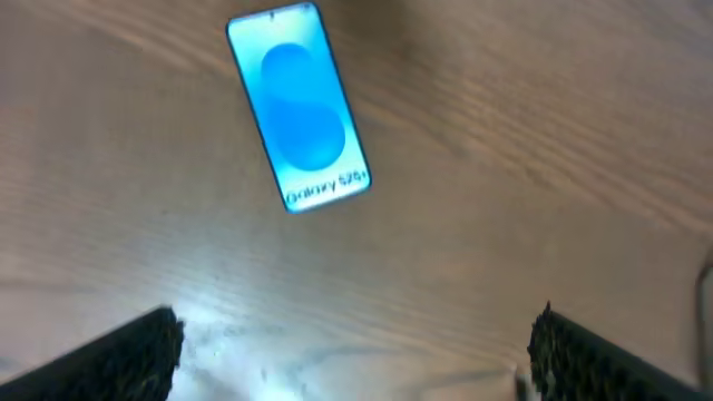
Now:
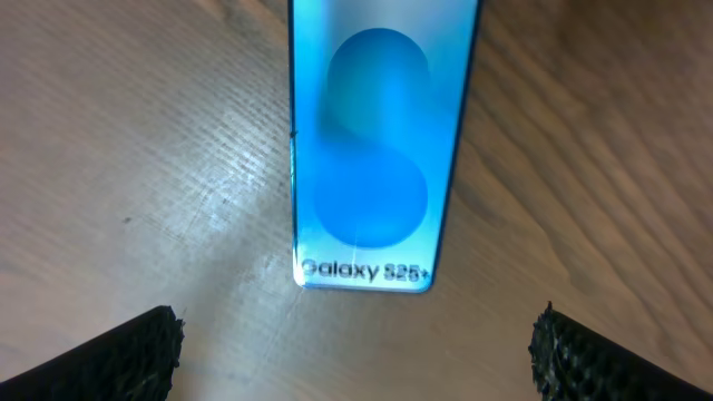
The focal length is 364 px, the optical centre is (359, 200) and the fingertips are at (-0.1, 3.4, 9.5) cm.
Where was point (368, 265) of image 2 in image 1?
[327, 181]
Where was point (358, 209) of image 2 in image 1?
[307, 145]
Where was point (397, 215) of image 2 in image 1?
[330, 140]
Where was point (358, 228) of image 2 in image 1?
[312, 157]
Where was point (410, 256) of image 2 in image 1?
[350, 164]
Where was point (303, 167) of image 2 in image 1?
[268, 131]
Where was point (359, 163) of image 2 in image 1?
[297, 116]
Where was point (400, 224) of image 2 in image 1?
[334, 145]
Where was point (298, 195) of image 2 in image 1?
[269, 152]
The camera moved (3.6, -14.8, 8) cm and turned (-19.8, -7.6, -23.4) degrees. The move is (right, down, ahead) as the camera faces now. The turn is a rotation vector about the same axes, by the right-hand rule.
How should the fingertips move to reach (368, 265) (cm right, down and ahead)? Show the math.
Match in image 1: (327, 181)
Lens distortion: small
Without the rotation = (327, 181) rotated by (19.8, 7.6, 23.4) degrees = (412, 48)
Parallax in y = 48 − 265 = -217 px
Pixels from centre = 48 − 200 = -152 px
Depth = (focal length × move down − pixels from centre × move ahead) ÷ parallax = (364 × (-14.8) − (-152) × 8) ÷ (-217) = (-5387.2 − (-1216)) ÷ (-217) = -4171.2 ÷ (-217) = 19.2 cm
Right of the camera = (x − centre x) × depth ÷ focal length = (368 − 359) × 19.2 ÷ 364 = 0.5 cm
Down from the camera = (y − centre y) × depth ÷ focal length = (265 − 200) × 19.2 ÷ 364 = 3.4 cm
From the fingertips = (right, down, depth) − fingertips = (0.5, 3.4, 19.2) − (-0.1, 3.4, 9.5) = (0.6, 0.0, 9.7) cm
Between the fingers? no
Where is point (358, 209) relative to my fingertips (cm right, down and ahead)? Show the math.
Match in image 1: (307, 145)
Lens distortion: small
Without the rotation = (307, 145) rotated by (19.8, 7.6, 23.4) degrees = (408, -1)
Parallax in y = -1 − 209 = -210 px
Pixels from centre = -1 − 200 = -201 px
Depth = (focal length × move down − pixels from centre × move ahead) ÷ parallax = (364 × (-14.8) − (-201) × 8) ÷ (-210) = (-5387.2 − (-1608)) ÷ (-210) = -3779.2 ÷ (-210) = 18.0 cm
Right of the camera = (x − centre x) × depth ÷ focal length = (358 − 359) × 18.0 ÷ 364 = 0.0 cm
Down from the camera = (y − centre y) × depth ÷ focal length = (209 − 200) × 18.0 ÷ 364 = 0.4 cm
From the fingertips = (right, down, depth) − fingertips = (0.0, 0.4, 18.0) − (-0.1, 3.4, 9.5) = (0.1, -3.0, 8.5) cm
Between the fingers? no
